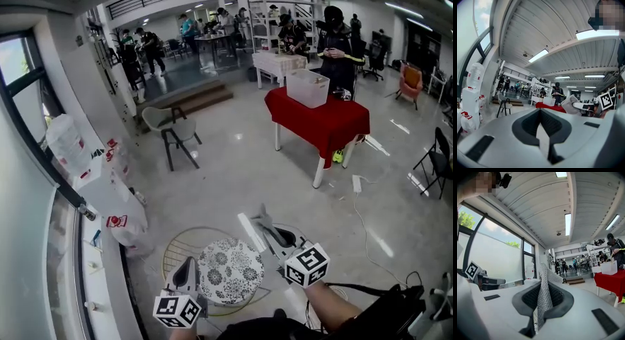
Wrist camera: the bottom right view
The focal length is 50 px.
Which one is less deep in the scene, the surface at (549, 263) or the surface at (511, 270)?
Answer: surface at (511, 270)
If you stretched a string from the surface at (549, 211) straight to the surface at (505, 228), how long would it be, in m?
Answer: 1.56
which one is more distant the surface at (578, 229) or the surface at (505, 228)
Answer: surface at (578, 229)
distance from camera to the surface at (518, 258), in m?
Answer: 1.80
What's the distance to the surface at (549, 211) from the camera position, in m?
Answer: 1.32
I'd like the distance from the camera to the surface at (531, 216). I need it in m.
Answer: 1.48
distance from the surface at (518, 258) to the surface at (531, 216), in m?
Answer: 1.61
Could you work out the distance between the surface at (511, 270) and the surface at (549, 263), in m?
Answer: 1.89
